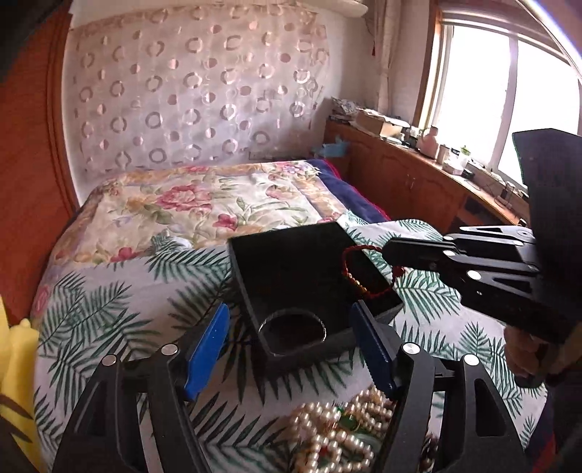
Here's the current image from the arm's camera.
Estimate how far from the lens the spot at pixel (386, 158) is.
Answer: Depth: 142.8 cm.
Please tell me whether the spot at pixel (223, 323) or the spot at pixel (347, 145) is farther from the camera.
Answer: The spot at pixel (347, 145) lies farther out.
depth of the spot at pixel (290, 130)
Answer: I'd estimate 185.6 cm.
